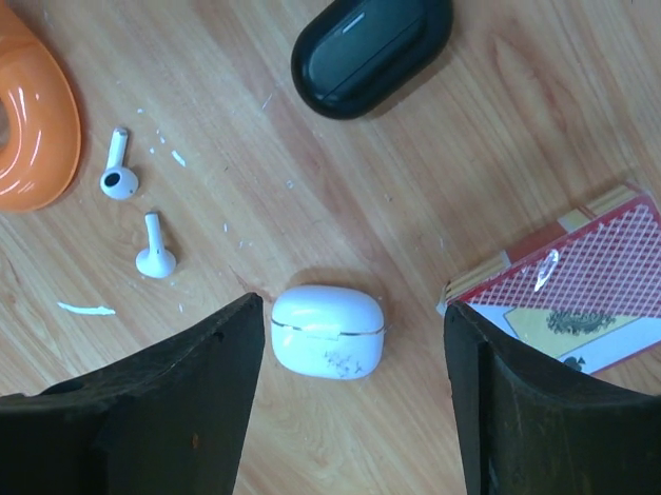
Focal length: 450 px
1. Guess how far the black case seen at <367, 44> is from the lens.
A: 16.3 centimeters
B: 34.6 centimeters
C: 73.6 centimeters
A
2. Work out how far left or right the black case seen at <367, 44> is from the claw.
Right 0.4 centimeters
